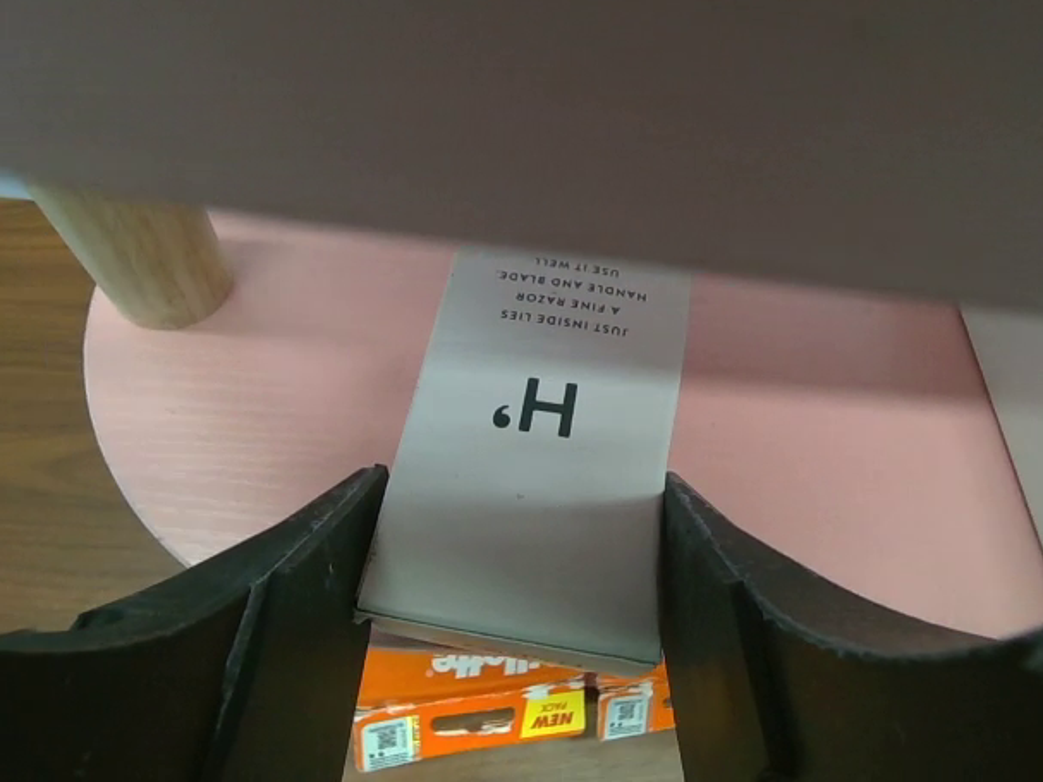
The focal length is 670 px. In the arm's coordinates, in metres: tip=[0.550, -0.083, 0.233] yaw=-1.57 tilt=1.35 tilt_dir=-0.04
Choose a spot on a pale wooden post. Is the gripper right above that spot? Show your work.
Pale wooden post: at (138, 260)
Going straight down, the gripper lands at: (517, 485)
Gap right in the picture ≈ -0.087 m
Gap up in the picture ≈ 0.044 m
Picture right, in the arm's axes = (cos(yaw), sin(yaw)) = (cos(-1.57), sin(-1.57)) = (0.001, -1.000)
Picture up, in the arm's axes = (-sin(yaw), cos(yaw)) = (1.000, 0.001)
Move = gap right · picture right + gap up · picture up = -0.087 · (0.001, -1.000) + 0.044 · (1.000, 0.001) = (0.044, 0.087) m
Goal = tip + move = (0.550, -0.083) + (0.044, 0.087) = (0.594, 0.004) m
Distance to move = √(0.044² + 0.087²) = 0.097 m
Lined up (within 0.02 m)? 0.097 ≥ 0.02, so no
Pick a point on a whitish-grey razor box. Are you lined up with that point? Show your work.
Whitish-grey razor box: at (552, 423)
Going straight down, the gripper lands at: (517, 485)
Gap right in the picture ≈ 0.005 m
Gap up in the picture ≈ 0.007 m
Picture right, in the arm's axes = (cos(yaw), sin(yaw)) = (cos(-1.57), sin(-1.57)) = (0.001, -1.000)
Picture up, in the arm's axes = (-sin(yaw), cos(yaw)) = (1.000, 0.001)
Move = gap right · picture right + gap up · picture up = 0.005 · (0.001, -1.000) + 0.007 · (1.000, 0.001) = (0.007, -0.005) m
Goal = tip + move = (0.550, -0.083) + (0.007, -0.005) = (0.557, -0.088) m
Distance to move = √(0.007² + (-0.005)²) = 0.009 m
Lined up (within 0.02 m)? 0.009 < 0.02, so yes
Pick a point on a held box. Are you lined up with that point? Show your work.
Held box: at (523, 525)
Going straight down, the gripper lands at: (517, 485)
Gap right in the picture ≈ -0.001 m
Gap up in the picture ≈ -0.014 m
Picture right, in the arm's axes = (cos(yaw), sin(yaw)) = (cos(-1.57), sin(-1.57)) = (0.001, -1.000)
Picture up, in the arm's axes = (-sin(yaw), cos(yaw)) = (1.000, 0.001)
Move = gap right · picture right + gap up · picture up = -0.001 · (0.001, -1.000) + (-0.014) · (1.000, 0.001) = (-0.014, 0.001) m
Goal = tip + move = (0.550, -0.083) + (-0.014, 0.001) = (0.536, -0.082) m
Distance to move = √((-0.014)² + 0.001²) = 0.014 m
Lined up (within 0.02 m)? 0.014 < 0.02, so yes
